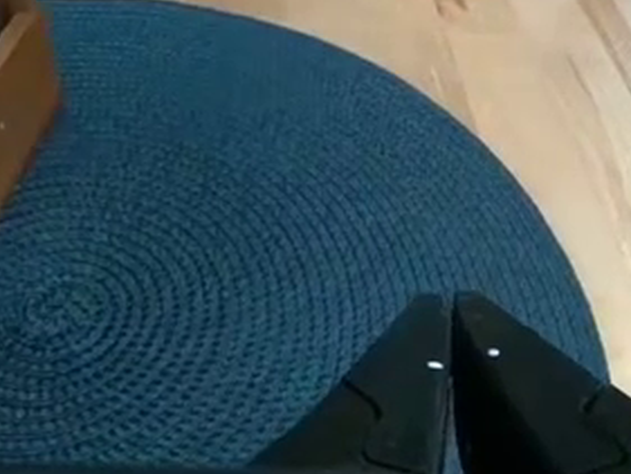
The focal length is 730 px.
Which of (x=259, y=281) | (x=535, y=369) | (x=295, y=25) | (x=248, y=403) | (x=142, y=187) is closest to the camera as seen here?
(x=535, y=369)

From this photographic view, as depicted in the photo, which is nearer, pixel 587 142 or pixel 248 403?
pixel 248 403

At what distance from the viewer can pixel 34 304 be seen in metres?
0.253

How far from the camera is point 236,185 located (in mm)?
298

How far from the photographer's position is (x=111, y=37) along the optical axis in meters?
0.353

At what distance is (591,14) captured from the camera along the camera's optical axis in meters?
0.422

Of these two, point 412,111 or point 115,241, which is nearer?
point 115,241

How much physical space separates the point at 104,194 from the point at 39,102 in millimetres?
47

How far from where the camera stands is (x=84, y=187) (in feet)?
0.949

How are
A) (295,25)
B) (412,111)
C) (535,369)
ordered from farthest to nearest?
(295,25)
(412,111)
(535,369)

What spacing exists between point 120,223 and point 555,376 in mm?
227

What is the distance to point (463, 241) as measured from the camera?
0.289 metres

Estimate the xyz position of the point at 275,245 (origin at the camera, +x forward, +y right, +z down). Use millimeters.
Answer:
(280, -15, 3)

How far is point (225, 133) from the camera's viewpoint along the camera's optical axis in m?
0.316

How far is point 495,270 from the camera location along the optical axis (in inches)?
11.07

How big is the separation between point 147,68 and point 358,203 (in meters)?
0.123

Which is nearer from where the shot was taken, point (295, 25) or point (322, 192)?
point (322, 192)

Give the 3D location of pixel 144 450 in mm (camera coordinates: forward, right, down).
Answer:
(224, -51, 63)

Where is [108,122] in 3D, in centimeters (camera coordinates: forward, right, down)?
(31.4, -8.8, -4.9)

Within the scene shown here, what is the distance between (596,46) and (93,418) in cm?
32.8

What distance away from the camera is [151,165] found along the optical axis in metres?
0.300

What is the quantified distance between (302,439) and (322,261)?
0.213 metres

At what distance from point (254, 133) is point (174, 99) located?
41mm
